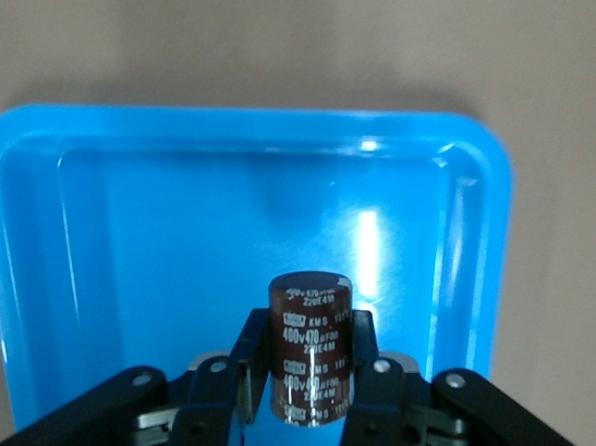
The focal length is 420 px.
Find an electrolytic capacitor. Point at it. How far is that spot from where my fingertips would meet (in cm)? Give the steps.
Where the fingertips would meet: at (310, 348), depth ≈ 16.4 cm
Electrolytic capacitor: at (308, 347), depth ≈ 13.9 cm
Forward = object depth - fingertip depth = 13.9 - 16.4 = -2.5 cm
Right of the fingertips ≈ 0.1 cm
Down from the fingertips ≈ -1.0 cm
Straight-line distance = √(forward² + right² + down²) = √((-2.5)² + 0.1² + (-1.0)²) = 2.7 cm
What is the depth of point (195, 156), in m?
0.228
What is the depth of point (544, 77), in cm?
22.6
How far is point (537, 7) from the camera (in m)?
0.218
